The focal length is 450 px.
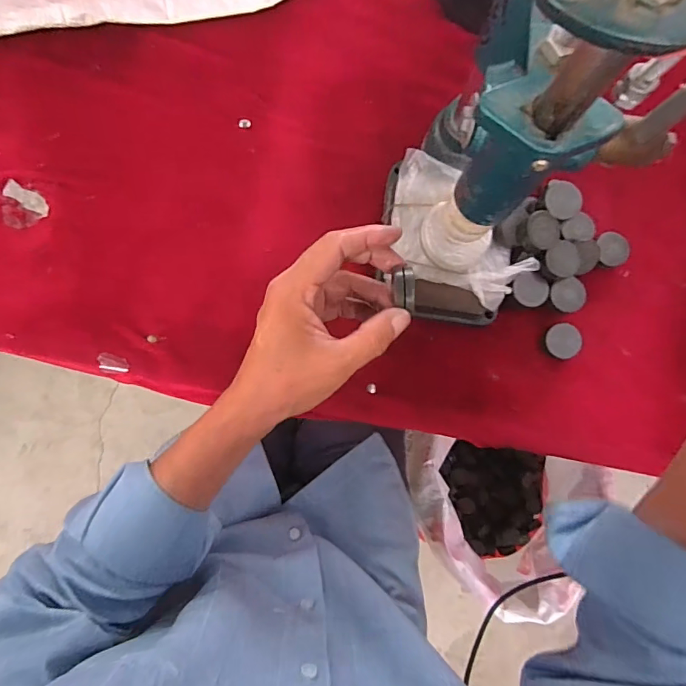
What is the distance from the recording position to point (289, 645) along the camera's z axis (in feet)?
1.001

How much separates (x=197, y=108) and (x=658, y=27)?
1.280 feet

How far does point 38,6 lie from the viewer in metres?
0.407

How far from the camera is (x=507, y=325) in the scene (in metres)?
0.426

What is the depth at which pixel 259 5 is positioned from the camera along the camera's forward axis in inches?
17.50

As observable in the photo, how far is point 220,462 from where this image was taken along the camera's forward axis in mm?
303

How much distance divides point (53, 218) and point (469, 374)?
41.8 cm

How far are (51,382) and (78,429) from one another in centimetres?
13.7

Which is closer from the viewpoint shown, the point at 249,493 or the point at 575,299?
the point at 575,299

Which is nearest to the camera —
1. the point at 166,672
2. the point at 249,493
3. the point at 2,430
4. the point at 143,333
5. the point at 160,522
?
the point at 166,672

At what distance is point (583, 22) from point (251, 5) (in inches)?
15.26

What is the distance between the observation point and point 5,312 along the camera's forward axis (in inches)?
15.79

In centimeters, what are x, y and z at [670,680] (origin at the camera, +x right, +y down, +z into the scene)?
(18.9, 19.5, 25.8)

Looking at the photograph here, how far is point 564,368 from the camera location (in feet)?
1.385

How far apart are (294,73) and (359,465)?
40.9 centimetres

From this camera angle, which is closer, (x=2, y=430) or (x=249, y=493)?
(x=249, y=493)

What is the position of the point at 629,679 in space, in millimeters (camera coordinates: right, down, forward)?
(176, 207, 274)

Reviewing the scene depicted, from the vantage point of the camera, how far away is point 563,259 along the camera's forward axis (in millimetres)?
410

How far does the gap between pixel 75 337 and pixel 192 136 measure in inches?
8.67

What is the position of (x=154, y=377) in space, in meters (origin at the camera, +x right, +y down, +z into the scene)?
(-0.175, 0.034, 0.415)

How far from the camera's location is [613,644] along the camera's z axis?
0.285 m

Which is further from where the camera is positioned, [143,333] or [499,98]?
[143,333]

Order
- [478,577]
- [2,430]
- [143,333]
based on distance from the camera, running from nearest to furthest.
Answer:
1. [143,333]
2. [478,577]
3. [2,430]
